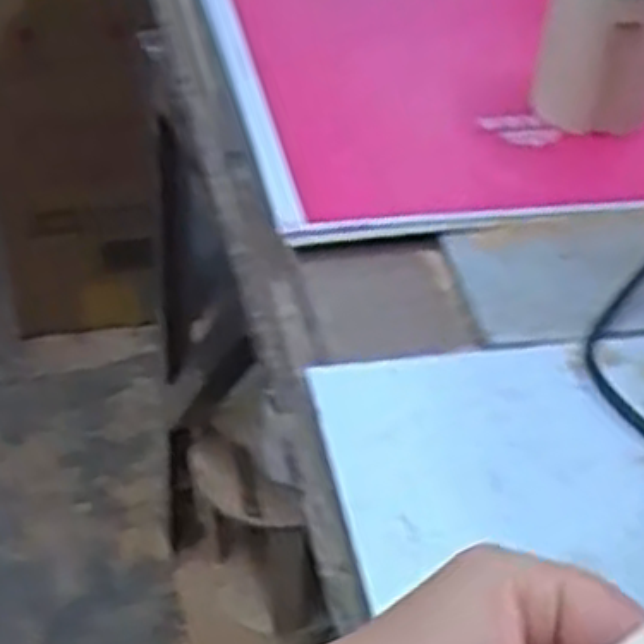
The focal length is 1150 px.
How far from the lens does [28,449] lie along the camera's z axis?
1438mm

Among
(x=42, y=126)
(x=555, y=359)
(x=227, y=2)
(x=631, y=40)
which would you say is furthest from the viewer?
(x=42, y=126)

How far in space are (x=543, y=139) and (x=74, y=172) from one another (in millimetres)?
878

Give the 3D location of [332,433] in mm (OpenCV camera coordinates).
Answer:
(5, 54, 551)

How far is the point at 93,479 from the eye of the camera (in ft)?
4.648

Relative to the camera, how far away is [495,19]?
931mm

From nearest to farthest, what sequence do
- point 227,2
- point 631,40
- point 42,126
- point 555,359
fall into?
point 555,359
point 631,40
point 227,2
point 42,126

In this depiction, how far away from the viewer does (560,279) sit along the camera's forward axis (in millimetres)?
652

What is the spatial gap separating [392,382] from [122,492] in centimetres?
87.7

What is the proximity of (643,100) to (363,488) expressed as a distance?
1.228 feet

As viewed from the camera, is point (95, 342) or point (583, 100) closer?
point (583, 100)

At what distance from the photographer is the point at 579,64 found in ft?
2.444

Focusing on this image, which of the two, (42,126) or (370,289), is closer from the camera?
(370,289)

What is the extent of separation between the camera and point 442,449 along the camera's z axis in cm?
54.2

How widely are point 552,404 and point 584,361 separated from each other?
0.141 ft

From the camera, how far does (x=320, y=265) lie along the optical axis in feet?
2.194

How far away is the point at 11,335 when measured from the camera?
63.36 inches

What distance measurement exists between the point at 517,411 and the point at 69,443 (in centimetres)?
100.5

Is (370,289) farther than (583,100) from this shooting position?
No

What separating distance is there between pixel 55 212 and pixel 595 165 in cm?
91.9

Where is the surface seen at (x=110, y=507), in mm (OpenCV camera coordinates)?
(-256, 225, 1390)

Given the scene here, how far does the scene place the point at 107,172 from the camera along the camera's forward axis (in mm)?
1500

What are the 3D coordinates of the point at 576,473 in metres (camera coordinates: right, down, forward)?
(0.118, 0.071, 0.534)
